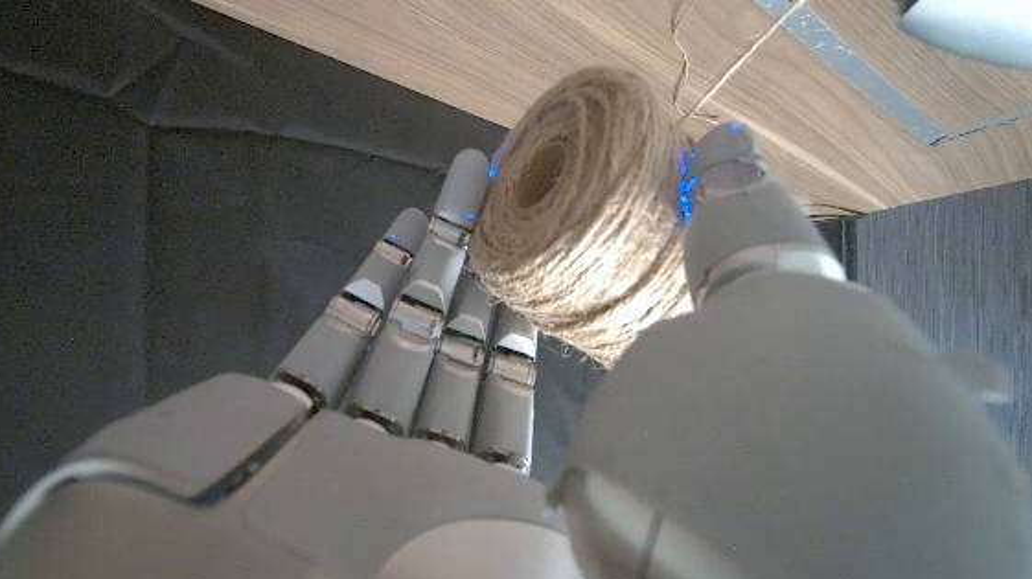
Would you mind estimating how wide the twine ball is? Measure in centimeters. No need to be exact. around 5cm
